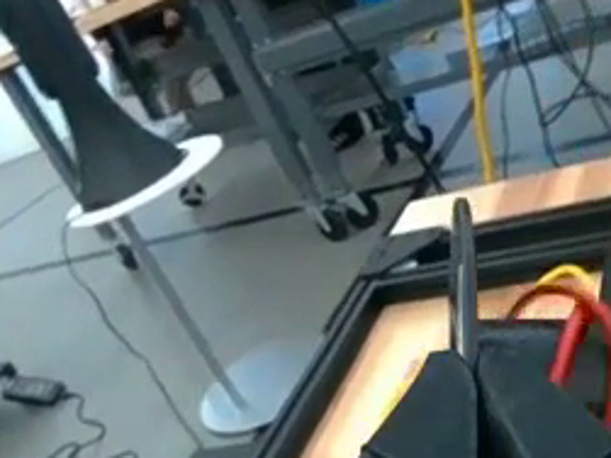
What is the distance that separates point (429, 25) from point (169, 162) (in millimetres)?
899

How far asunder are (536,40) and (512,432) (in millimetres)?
2228

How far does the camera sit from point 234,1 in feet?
8.035

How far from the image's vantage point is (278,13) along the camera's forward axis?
8.328 feet

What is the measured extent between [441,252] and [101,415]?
1.957 m

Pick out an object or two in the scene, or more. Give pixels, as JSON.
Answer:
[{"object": "thin dark stem", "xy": [458, 274]}]

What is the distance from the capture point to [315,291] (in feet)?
8.043

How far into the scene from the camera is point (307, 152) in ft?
8.651

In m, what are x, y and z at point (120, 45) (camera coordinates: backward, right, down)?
(-3.469, -0.767, -0.777)

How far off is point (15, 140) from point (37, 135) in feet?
7.759

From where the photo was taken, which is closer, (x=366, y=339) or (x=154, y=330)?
(x=366, y=339)

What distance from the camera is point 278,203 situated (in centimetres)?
332.5

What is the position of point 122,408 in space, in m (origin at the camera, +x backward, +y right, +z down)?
(-2.359, -0.520, 0.520)

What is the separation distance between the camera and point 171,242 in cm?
351.4

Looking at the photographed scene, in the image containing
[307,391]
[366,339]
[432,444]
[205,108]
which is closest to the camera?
[432,444]

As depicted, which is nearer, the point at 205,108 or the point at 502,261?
the point at 502,261

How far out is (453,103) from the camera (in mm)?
3160

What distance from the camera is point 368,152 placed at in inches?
126.03
